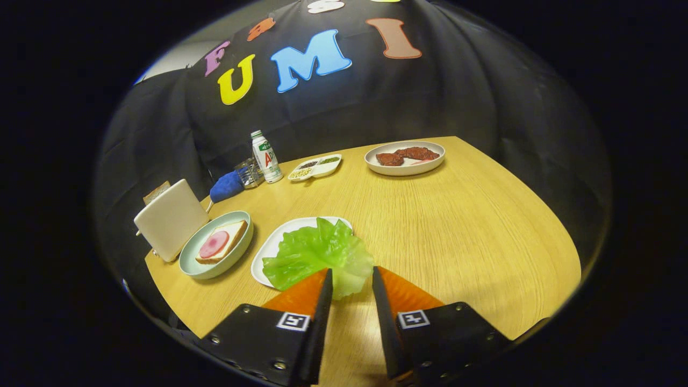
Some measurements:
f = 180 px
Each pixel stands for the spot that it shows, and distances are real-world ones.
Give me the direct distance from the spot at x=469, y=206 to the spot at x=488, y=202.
Roughly 4.1 centimeters in a straight line.
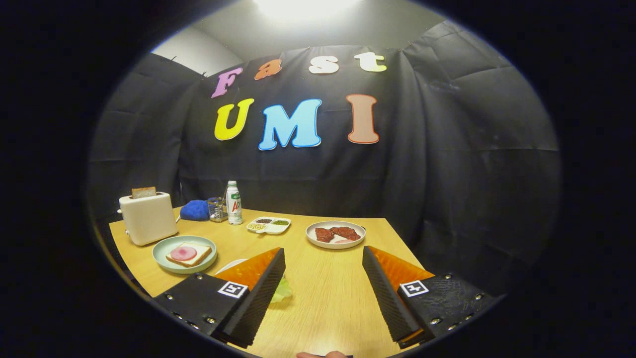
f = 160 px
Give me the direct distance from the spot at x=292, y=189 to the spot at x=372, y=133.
Roughly 43.7 centimeters in a straight line.
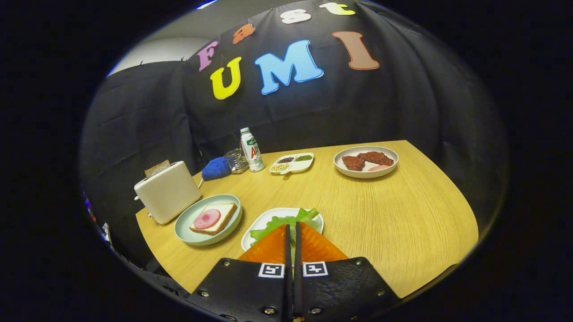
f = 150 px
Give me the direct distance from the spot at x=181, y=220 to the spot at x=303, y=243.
Roughly 38.7 centimeters in a straight line.
